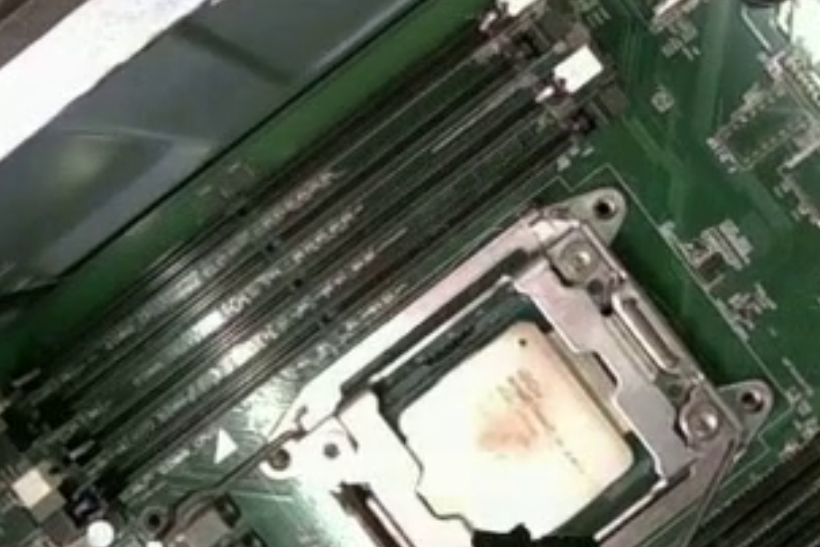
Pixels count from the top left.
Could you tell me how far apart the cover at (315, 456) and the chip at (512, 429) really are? 45 millimetres
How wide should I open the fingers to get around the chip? 43 millimetres
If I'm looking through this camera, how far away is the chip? 238 millimetres
